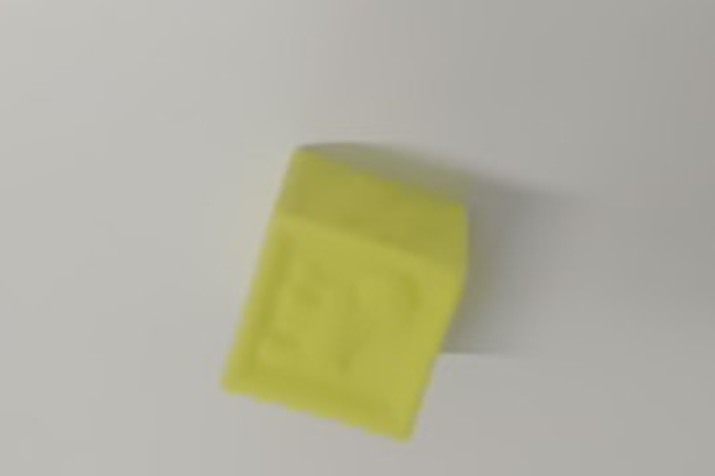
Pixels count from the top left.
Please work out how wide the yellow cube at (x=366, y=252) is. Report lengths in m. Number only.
0.052

